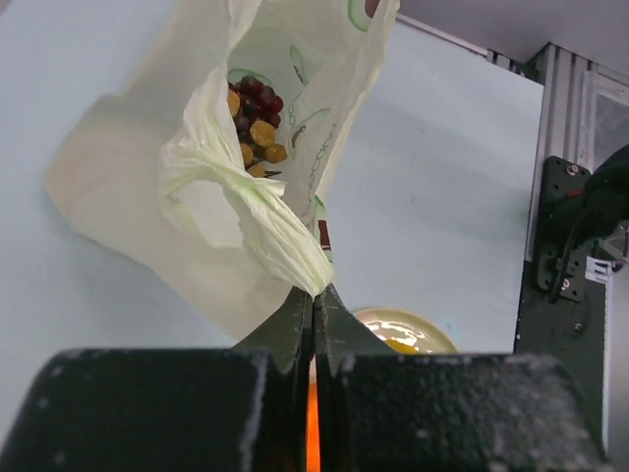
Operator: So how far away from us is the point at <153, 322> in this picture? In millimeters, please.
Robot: 383 millimeters
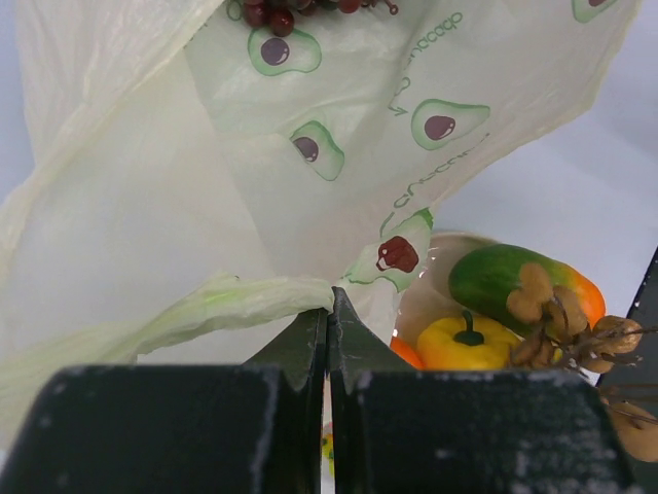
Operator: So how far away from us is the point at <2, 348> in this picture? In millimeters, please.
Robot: 266 millimeters
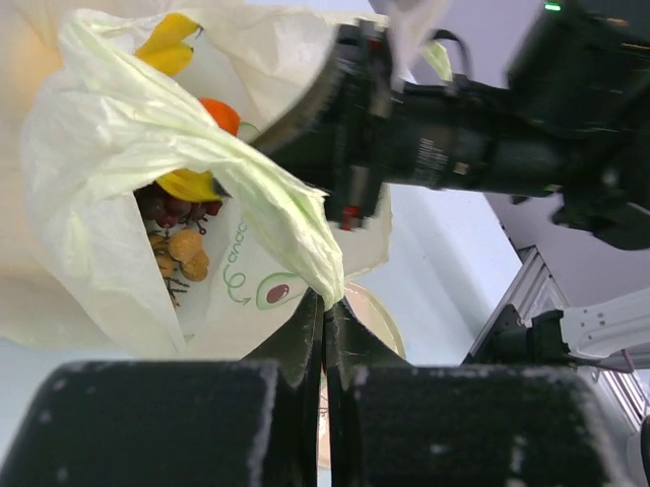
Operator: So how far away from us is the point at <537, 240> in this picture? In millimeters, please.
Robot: 852 millimeters
